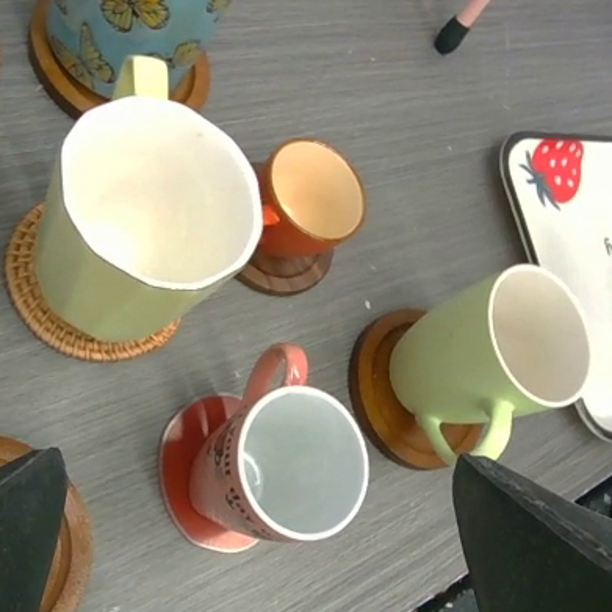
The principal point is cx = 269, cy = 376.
Prompt: With axes x forward, y right, z up, give the vector in centimeters that goes from the camera to the pale green mug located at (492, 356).
Response: 35.0, 11.6, 1.1

